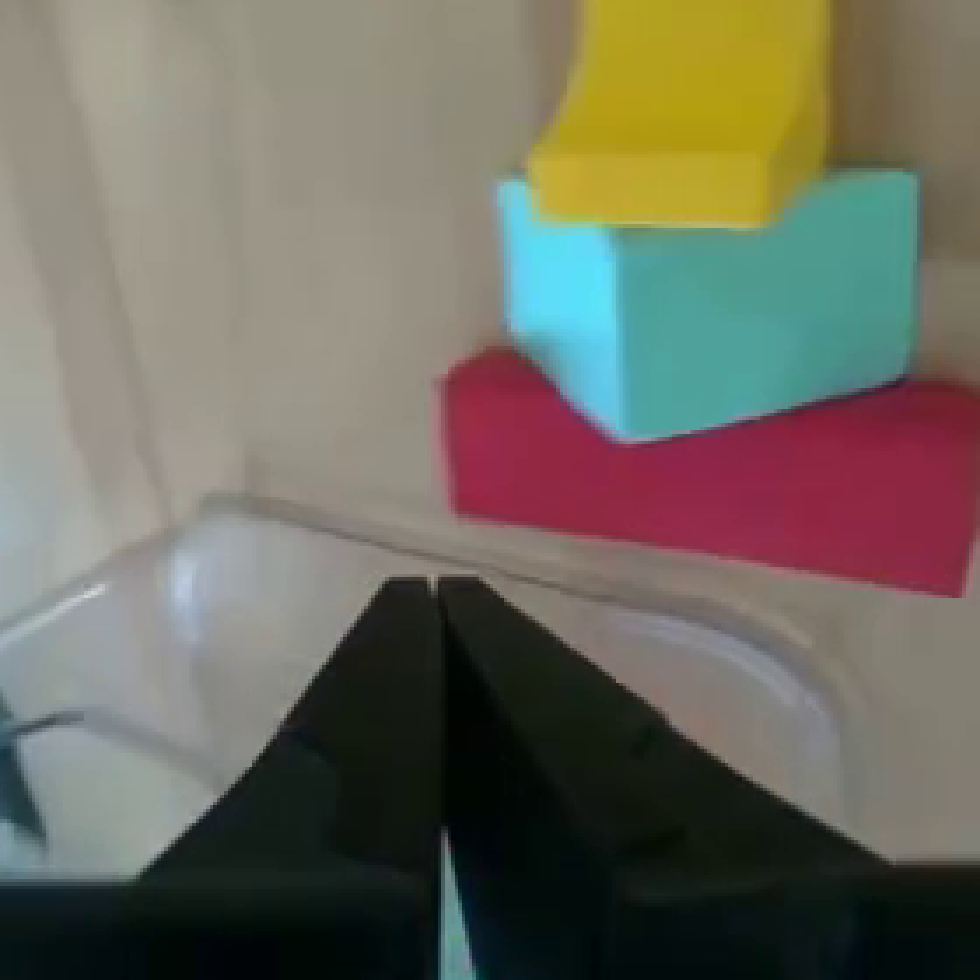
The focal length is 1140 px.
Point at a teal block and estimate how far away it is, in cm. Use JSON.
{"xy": [698, 327], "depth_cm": 15.1}
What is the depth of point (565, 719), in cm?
7.5
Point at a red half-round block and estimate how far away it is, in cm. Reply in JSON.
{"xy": [831, 491], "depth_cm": 15.6}
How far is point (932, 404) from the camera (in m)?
0.150
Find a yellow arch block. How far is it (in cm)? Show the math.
Position in the image: (680, 145)
Edges: (582, 16), (827, 22)
Apparent size = sqrt((827 - 582)^2 + (22 - 16)^2) = 245 px
Actual size ≈ 3.1 cm
Depth = focal length * actual size / apparent size = 1140 * 3.1 / 245 = 14.4 cm
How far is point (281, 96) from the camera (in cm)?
19.3
